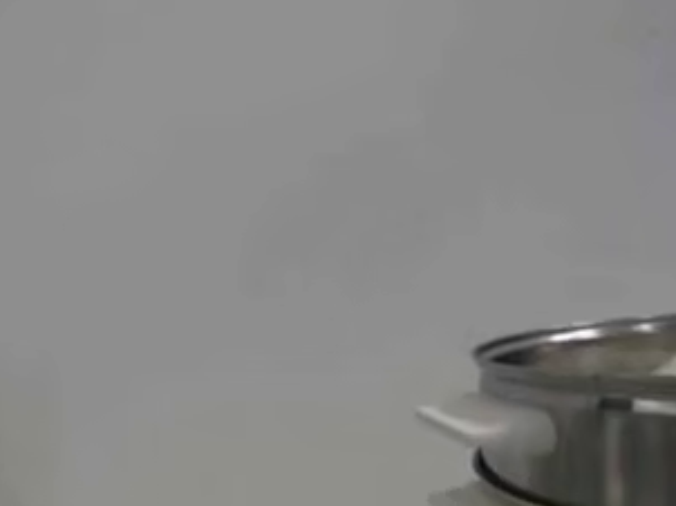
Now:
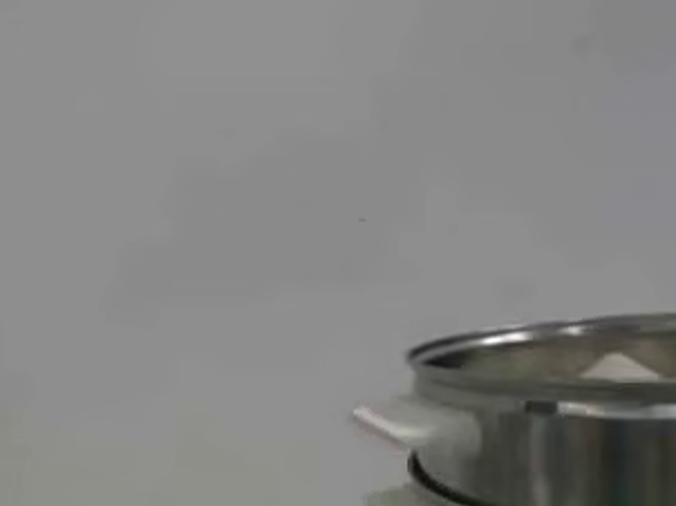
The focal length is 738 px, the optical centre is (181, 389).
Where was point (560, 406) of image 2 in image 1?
[636, 404]
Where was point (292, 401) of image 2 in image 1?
[346, 398]
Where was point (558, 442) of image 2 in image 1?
[634, 440]
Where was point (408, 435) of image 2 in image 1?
[476, 433]
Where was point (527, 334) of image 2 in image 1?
[598, 331]
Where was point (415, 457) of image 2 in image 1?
[480, 455]
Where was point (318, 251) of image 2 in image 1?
[374, 247]
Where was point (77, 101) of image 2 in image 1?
[133, 100]
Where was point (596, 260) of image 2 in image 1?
[663, 254]
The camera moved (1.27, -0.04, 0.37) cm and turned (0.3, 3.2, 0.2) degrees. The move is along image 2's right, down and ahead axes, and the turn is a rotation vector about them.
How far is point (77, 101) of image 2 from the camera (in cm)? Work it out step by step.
In image 1: (133, 100)
Lens distortion: small
Without the rotation = (133, 100) rotated by (-0.3, -3.2, -0.2) degrees = (91, 103)
Parallax in x = 91 - 77 = 14 px
Pixels from centre = 91 - 181 = -90 px
Depth = (focal length * move right - pixels from centre * move ahead) / parallax = (738 * 1.27 - (-90) * 0.37) / 14 = (937.26 - (-33.3)) / 14 = 970.56 / 14 = 69.3 cm
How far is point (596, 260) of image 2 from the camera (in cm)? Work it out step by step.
In image 1: (663, 254)
Lens distortion: small
Without the rotation = (663, 254) rotated by (-0.3, -3.2, -0.2) degrees = (605, 261)
Parallax in x = 605 - 596 = 9 px, too small to triangulate
Estimated depth ~ 72.4 cm
